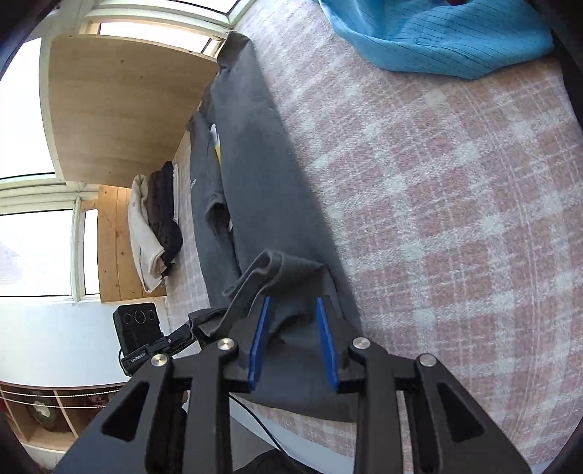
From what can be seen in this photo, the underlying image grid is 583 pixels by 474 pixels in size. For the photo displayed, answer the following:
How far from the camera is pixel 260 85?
186 millimetres

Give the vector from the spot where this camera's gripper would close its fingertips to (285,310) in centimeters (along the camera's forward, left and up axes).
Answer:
(2.9, 0.5, -1.2)

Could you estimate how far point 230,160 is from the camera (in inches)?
8.39

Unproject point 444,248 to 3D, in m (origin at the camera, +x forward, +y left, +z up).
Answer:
(0.089, -0.073, -0.002)

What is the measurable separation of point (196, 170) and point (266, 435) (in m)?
0.387

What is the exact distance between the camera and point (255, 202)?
0.626 ft

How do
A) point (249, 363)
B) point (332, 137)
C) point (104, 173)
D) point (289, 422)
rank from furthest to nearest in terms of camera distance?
point (104, 173) → point (289, 422) → point (332, 137) → point (249, 363)

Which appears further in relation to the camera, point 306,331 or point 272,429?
point 272,429

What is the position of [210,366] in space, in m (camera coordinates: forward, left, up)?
(0.065, 0.028, -0.042)

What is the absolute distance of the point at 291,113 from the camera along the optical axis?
0.545 feet

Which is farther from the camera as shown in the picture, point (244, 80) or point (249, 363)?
point (244, 80)

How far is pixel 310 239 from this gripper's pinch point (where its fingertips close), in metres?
0.047

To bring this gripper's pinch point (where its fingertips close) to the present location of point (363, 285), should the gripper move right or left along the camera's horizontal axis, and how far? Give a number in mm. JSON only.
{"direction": "right", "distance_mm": 41}

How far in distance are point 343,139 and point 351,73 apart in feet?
0.176

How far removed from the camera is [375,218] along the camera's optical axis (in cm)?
11.8

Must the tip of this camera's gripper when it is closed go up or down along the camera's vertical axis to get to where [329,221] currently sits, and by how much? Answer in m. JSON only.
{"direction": "up", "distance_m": 0.051}

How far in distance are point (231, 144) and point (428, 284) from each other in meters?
0.215

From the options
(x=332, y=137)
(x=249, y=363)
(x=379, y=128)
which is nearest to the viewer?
(x=249, y=363)

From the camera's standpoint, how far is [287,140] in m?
0.165

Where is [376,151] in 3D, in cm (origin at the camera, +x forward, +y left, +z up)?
(11.4, -4.9, 5.2)

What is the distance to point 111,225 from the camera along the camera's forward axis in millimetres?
601

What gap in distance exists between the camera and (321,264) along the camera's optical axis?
144 mm

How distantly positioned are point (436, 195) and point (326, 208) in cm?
7.2

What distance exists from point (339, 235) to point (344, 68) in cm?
12.3

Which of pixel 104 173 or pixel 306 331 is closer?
pixel 306 331

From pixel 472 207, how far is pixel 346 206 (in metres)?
0.075

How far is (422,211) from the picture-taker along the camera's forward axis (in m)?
0.097
